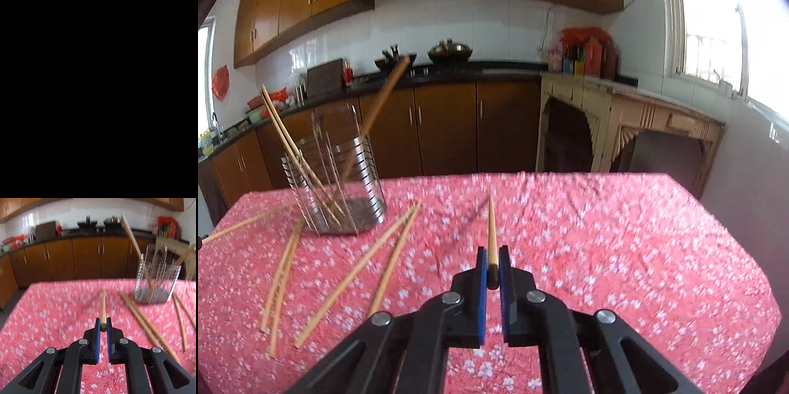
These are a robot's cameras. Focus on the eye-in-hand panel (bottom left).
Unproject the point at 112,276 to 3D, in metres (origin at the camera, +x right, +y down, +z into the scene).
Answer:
(0.221, -0.289, 1.545)

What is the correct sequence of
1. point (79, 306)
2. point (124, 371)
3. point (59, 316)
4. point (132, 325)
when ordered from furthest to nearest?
point (79, 306) → point (59, 316) → point (132, 325) → point (124, 371)

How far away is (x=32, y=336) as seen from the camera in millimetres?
217

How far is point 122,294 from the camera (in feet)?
1.134

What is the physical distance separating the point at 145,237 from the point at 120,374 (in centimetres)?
152.4

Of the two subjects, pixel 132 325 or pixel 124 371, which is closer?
pixel 124 371

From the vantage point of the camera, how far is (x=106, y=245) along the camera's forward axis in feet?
4.111

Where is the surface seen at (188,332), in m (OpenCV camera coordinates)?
(0.249, 0.106, 0.200)

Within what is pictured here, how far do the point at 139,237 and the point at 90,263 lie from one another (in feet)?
2.523

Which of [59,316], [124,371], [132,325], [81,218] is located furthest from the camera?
[81,218]

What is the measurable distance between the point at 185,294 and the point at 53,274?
1.564m

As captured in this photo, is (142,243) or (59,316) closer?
(59,316)

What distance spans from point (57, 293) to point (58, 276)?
1.248m

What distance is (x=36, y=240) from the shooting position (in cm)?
143.0

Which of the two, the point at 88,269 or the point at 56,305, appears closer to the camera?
the point at 56,305

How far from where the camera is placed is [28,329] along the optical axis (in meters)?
0.234

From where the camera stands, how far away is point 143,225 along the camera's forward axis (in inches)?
59.83

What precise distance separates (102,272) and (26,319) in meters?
1.330

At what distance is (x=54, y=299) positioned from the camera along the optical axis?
0.338 metres

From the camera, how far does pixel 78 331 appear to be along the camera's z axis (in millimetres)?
238

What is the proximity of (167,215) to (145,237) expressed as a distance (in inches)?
45.07

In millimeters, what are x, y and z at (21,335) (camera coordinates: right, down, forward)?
(-206, 107, 213)

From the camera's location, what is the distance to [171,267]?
9.85 inches
